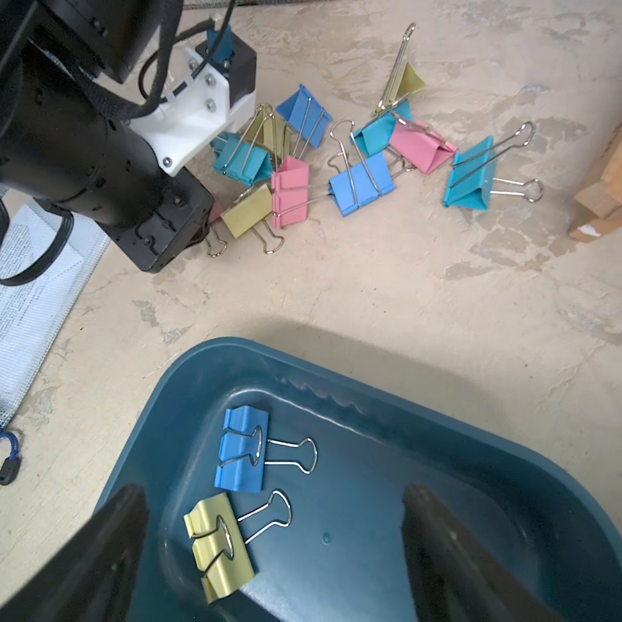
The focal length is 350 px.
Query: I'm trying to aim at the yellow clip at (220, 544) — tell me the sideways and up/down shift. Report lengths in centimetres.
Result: 3.3 cm left, 13.2 cm down.
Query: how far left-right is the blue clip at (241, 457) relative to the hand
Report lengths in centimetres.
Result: 2.2 cm left.
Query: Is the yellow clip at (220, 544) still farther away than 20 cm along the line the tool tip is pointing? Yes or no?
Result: No.
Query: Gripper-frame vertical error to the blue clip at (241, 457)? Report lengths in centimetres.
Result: 10.0 cm down.
